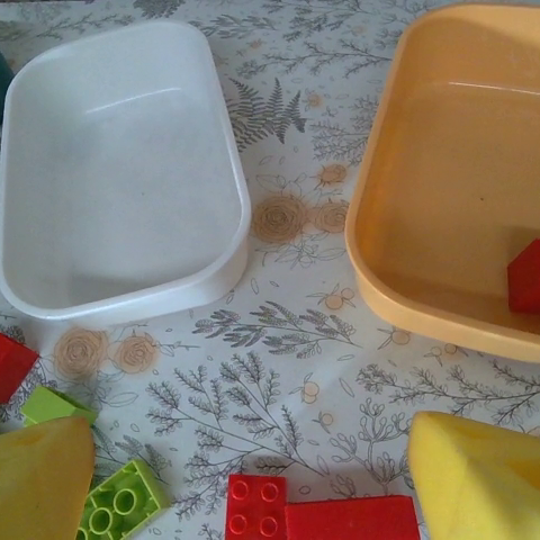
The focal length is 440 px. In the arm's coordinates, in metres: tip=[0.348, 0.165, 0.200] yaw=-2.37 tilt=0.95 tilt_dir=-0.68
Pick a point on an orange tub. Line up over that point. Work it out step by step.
Orange tub: at (483, 160)
Where the gripper would land: (298, 481)
Error right in the image ~ 0.152 m
Error up in the image ~ 0.211 m
Image right, in the arm's axes = (cos(yaw), sin(yaw)) = (cos(-2.37), sin(-2.37)) = (-0.717, -0.697)
Image up, in the arm's axes = (-sin(yaw), cos(yaw)) = (0.697, -0.717)
Move = error right * image right + error up * image up = 0.152 * (-0.717, -0.697) + 0.211 * (0.697, -0.717) = (0.038, -0.257) m
Target = tip + move = (0.348, 0.165) + (0.038, -0.257) = (0.386, -0.092) m
Length of the move = sqrt(0.038**2 + (-0.257)**2) = 0.260 m
Lined up before the move (within 0.02 m)? 0.260 >= 0.02, so no
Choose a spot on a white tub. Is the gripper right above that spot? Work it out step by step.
White tub: at (123, 210)
Where the gripper would land: (298, 481)
Error right in the image ~ -0.126 m
Error up in the image ~ 0.198 m
Image right, in the arm's axes = (cos(yaw), sin(yaw)) = (cos(-2.37), sin(-2.37)) = (-0.717, -0.697)
Image up, in the arm's axes = (-sin(yaw), cos(yaw)) = (0.697, -0.717)
Move = error right * image right + error up * image up = -0.126 * (-0.717, -0.697) + 0.198 * (0.697, -0.717) = (0.228, -0.054) m
Target = tip + move = (0.348, 0.165) + (0.228, -0.054) = (0.576, 0.111) m
Length of the move = sqrt(0.228**2 + (-0.054)**2) = 0.234 m
Lined up (within 0.02 m)? 0.234 >= 0.02, so no
